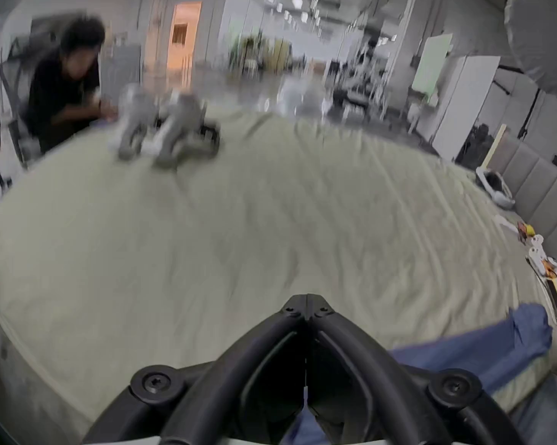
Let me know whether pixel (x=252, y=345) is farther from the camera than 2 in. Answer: yes
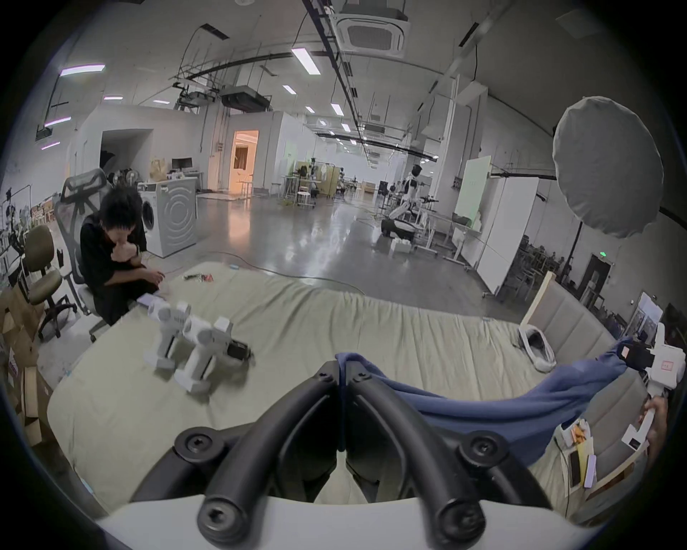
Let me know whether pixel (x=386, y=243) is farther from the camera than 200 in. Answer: no
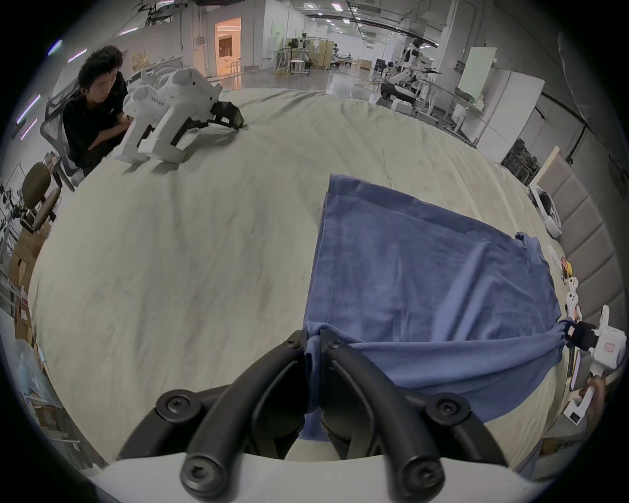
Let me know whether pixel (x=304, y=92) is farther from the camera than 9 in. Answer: yes
